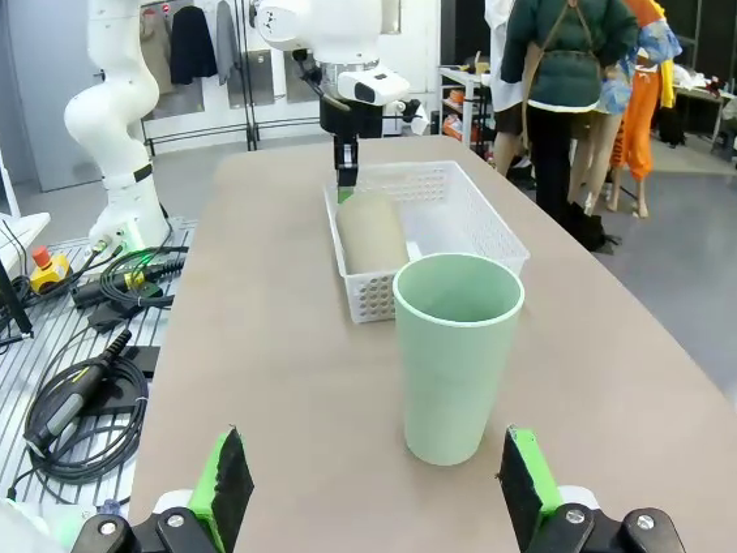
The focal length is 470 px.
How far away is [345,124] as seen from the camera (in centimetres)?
60.3

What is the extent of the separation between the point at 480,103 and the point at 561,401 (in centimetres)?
282.0

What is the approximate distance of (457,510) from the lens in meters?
0.33

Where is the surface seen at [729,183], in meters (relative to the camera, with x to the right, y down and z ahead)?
(3.282, -0.908, 3.362)

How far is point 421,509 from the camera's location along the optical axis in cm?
33.3

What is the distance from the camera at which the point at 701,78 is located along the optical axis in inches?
143.28

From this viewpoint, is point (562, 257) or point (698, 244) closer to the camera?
point (562, 257)

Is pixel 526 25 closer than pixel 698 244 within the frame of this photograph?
Yes

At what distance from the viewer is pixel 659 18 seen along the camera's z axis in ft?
5.43

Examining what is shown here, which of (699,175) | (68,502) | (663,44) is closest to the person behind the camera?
(68,502)

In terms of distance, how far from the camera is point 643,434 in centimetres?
37.3

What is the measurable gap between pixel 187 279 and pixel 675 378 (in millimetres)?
625

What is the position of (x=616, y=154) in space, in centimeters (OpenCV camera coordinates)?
(153.3, -77.8, 260.0)

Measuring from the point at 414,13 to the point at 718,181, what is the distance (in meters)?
3.10

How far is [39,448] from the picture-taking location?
18.97 inches

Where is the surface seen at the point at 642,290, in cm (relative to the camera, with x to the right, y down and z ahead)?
(133.0, 5.1, 203.4)

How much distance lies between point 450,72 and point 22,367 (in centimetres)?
313.1

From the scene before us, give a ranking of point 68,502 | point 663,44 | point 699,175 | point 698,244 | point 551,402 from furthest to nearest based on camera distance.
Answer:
point 699,175 → point 698,244 → point 663,44 → point 68,502 → point 551,402

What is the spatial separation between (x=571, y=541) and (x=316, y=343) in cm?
43.5

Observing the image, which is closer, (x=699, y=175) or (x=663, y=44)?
(x=663, y=44)

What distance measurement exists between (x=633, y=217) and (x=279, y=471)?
117.41 inches

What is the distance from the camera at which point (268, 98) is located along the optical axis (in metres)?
3.88

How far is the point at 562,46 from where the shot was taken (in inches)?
66.43
